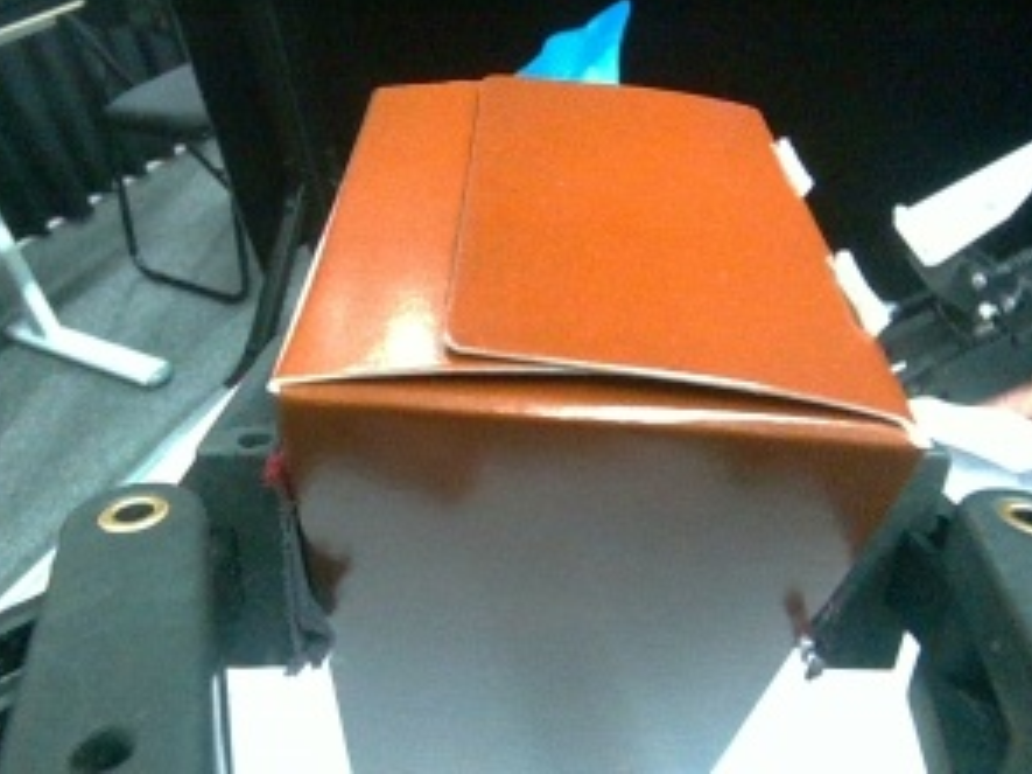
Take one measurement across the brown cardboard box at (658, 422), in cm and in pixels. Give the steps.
Physical size ≈ 5.3 cm
Endpoints: (285, 427), (908, 420)
Size in the image = sqrt((908 - 285)^2 + (427 - 420)^2) = 623 px
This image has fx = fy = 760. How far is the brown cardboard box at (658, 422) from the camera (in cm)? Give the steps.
Distance = focal length * physical size / size in the image = 760 * 5.3 / 623 = 6.5 cm
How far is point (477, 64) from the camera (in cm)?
124.7
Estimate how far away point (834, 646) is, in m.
0.085
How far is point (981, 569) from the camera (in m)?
0.066
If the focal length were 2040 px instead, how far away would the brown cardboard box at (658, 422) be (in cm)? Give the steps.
Distance = focal length * physical size / size in the image = 2040 * 5.3 / 623 = 17.4 cm
